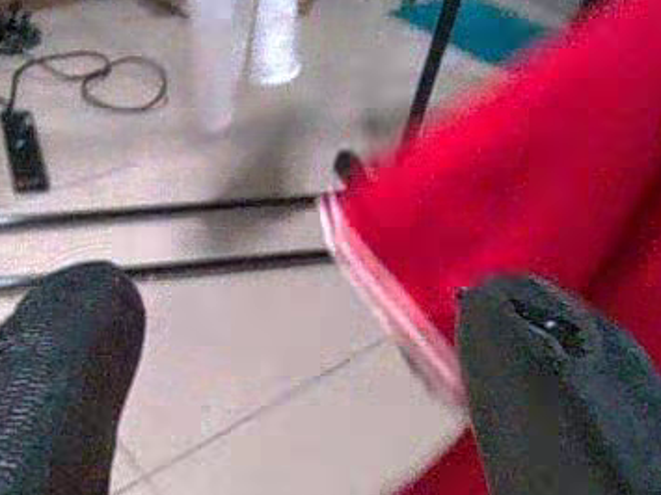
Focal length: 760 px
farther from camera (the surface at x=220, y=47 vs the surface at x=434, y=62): The surface at x=434, y=62.
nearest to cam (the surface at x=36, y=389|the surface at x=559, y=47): The surface at x=36, y=389.
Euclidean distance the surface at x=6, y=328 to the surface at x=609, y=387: 5.9 cm.
